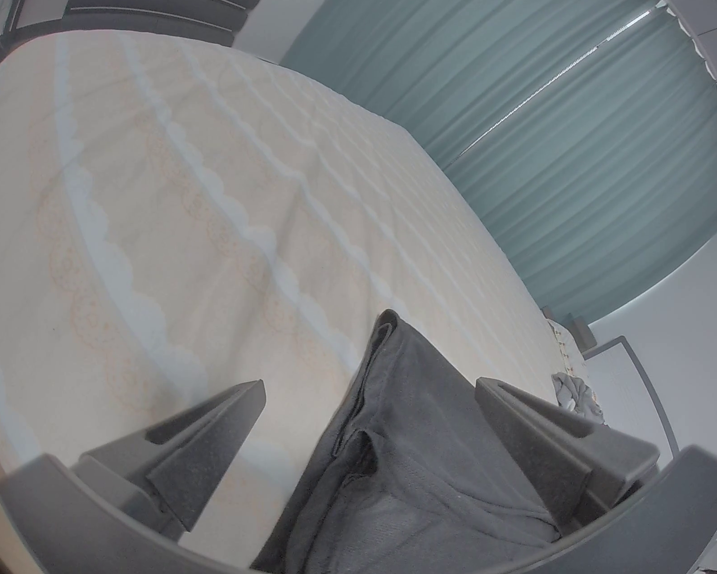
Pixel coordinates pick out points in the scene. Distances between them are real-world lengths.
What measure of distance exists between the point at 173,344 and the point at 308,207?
0.464ft

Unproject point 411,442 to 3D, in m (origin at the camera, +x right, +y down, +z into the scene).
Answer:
(0.031, 0.096, 0.127)

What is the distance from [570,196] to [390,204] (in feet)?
5.216

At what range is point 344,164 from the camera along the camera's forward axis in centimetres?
28.1

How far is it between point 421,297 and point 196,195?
0.219m

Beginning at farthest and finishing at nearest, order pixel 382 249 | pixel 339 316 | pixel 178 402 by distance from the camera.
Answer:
1. pixel 382 249
2. pixel 339 316
3. pixel 178 402

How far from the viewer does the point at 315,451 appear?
10.2 cm

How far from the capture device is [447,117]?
3.872 ft

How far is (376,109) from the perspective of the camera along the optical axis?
1.315 metres

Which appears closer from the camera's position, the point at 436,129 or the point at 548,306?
the point at 436,129

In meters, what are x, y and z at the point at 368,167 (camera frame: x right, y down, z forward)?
(0.014, -0.186, 0.337)

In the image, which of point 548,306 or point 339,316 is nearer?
point 339,316

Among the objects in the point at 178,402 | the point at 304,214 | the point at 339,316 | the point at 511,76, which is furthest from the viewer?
the point at 511,76

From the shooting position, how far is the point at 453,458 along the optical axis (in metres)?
0.142

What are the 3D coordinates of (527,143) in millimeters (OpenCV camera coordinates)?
(1029, -865, 1063)

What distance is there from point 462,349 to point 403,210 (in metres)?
0.214

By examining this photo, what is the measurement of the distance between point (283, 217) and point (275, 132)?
128 millimetres

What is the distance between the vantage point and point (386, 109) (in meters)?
1.292

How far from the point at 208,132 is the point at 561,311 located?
2235 mm

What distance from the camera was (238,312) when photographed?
0.110 m

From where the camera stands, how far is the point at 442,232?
431 mm

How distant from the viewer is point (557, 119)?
2.952 feet

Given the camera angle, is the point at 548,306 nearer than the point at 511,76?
No
